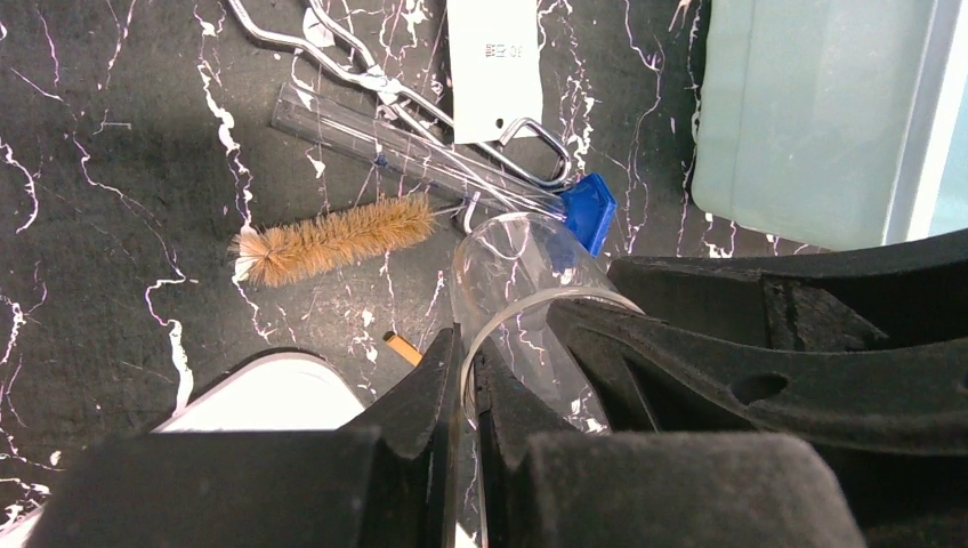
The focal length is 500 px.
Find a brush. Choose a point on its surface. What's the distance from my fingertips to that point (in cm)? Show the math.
Where the fingertips would meet: at (467, 337), depth ≈ 14.9 cm
Brush: at (283, 254), depth ≈ 21.9 cm
Ahead = object depth − fingertip depth = 21.9 − 14.9 = 7.0 cm
Right of the fingertips ≈ -8.3 cm
Down from the fingertips ≈ -2.9 cm
Distance = √(ahead² + right² + down²) = √(7.0² + (-8.3)² + (-2.9)²) = 11.2 cm
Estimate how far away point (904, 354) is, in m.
0.072
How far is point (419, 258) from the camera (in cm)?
27.2
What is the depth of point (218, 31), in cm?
20.9
